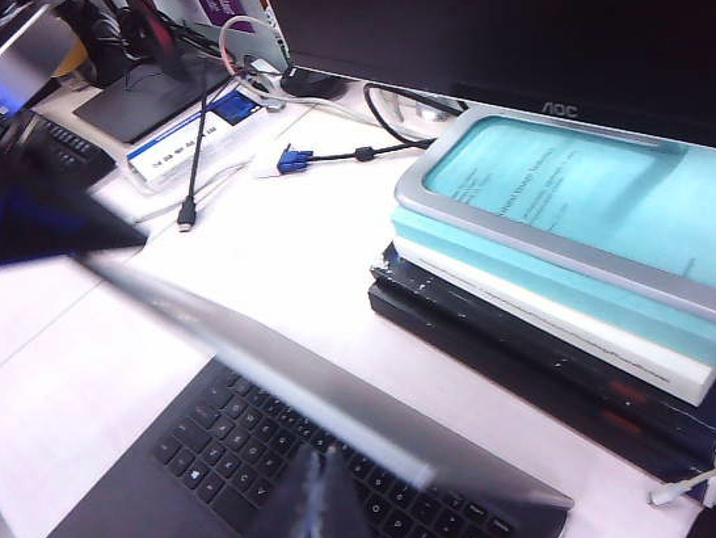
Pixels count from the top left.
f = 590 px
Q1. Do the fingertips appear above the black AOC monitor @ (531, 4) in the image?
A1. No.

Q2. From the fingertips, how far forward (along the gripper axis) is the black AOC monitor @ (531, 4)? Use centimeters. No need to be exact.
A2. That'd be 29 centimeters.

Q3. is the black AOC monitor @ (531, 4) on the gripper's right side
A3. Yes

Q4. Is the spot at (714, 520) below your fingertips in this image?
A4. Yes.

